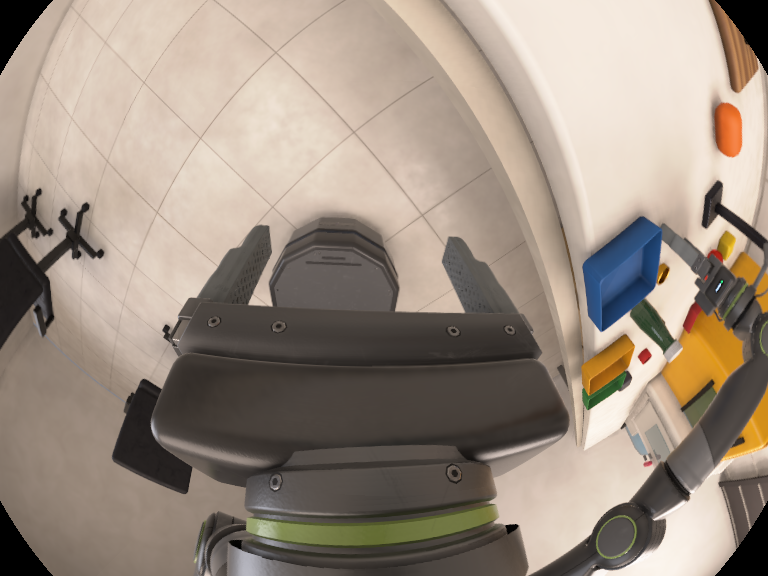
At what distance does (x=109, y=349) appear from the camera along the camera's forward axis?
4.793 feet

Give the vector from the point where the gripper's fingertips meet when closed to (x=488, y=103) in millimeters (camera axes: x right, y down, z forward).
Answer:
(110, -139, 25)

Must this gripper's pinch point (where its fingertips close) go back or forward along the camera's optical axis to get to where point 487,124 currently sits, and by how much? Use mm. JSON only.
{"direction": "forward", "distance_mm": 38}

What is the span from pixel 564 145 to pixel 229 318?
249 millimetres

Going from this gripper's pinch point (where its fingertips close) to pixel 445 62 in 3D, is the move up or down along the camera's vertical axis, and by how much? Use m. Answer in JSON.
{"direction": "up", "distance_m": 0.163}

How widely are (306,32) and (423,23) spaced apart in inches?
34.40

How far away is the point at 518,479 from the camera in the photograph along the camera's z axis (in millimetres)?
1808

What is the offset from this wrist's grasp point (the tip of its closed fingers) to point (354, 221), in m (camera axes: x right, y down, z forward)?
(-0.101, -0.235, 0.860)

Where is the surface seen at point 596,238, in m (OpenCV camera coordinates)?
(0.225, -0.052, 0.214)

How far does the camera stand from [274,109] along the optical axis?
76.4 cm

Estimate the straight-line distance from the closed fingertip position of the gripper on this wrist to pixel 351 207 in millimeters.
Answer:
945

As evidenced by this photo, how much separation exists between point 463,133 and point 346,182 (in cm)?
50.8

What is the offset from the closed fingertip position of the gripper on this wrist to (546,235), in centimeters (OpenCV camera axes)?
(21.4, -3.6, 11.7)

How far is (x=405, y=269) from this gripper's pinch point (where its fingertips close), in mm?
1109

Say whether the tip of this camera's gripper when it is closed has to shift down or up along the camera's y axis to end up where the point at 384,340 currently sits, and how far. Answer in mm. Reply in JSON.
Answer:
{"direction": "down", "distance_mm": 42}

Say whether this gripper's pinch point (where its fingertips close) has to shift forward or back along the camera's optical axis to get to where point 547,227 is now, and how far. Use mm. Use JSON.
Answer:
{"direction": "forward", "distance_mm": 110}

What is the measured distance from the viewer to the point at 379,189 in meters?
1.012

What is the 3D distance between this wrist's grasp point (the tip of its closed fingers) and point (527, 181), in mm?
201

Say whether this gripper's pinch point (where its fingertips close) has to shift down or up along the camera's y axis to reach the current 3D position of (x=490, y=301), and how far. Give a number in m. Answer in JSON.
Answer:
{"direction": "down", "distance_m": 0.034}

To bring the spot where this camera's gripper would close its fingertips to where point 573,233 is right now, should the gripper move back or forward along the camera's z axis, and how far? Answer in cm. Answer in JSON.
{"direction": "forward", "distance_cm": 8.4}
